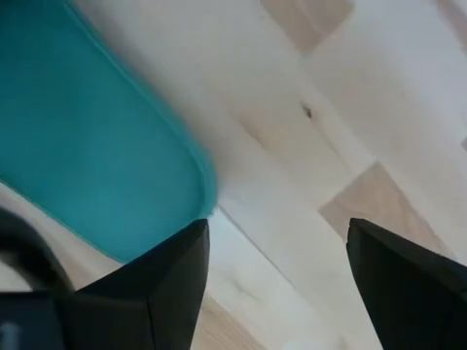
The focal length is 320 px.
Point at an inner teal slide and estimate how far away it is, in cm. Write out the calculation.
Position in the image: (66, 127)
Edges: (17, 190), (110, 52)
Size in the image = √((110 - 17)² + (190 - 52)²) = 166 px
Actual size ≈ 9.9 cm
Depth = focal length · actual size / size in the image = 320 · 9.9 / 166 = 19.1 cm
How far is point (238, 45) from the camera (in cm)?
17.3
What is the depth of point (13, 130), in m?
0.178
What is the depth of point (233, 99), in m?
0.179
